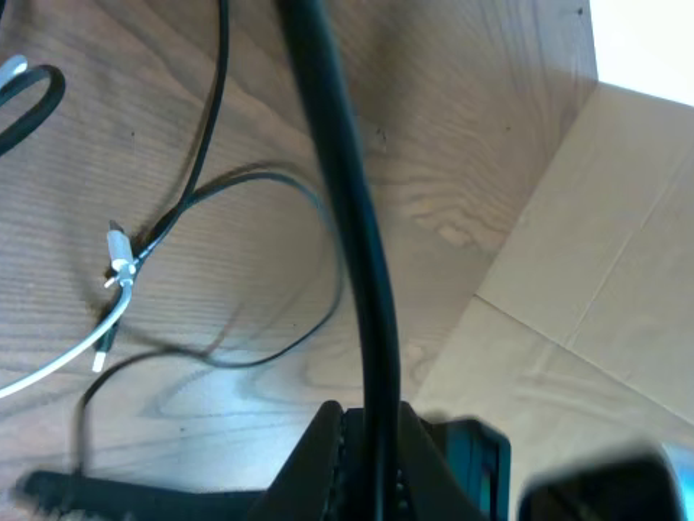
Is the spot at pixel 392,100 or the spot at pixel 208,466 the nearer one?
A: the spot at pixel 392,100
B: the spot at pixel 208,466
A

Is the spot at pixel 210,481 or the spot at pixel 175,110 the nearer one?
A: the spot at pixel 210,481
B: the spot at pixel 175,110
B

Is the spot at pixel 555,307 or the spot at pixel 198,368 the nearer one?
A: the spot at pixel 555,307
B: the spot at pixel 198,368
B

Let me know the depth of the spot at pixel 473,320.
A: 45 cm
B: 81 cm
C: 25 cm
B

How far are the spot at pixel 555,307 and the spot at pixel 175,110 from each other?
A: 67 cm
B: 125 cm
A

